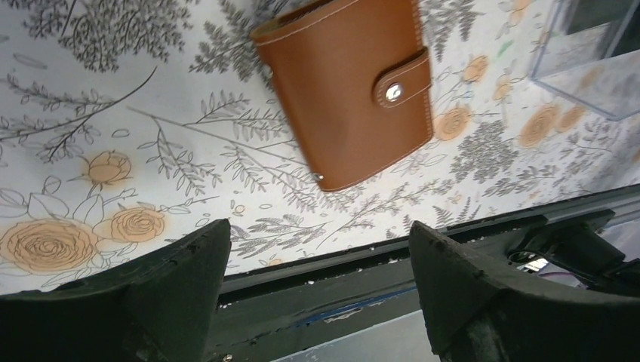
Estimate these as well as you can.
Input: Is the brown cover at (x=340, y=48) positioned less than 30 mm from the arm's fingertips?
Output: no
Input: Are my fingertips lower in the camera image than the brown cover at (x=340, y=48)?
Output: yes
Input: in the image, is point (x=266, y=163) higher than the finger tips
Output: yes
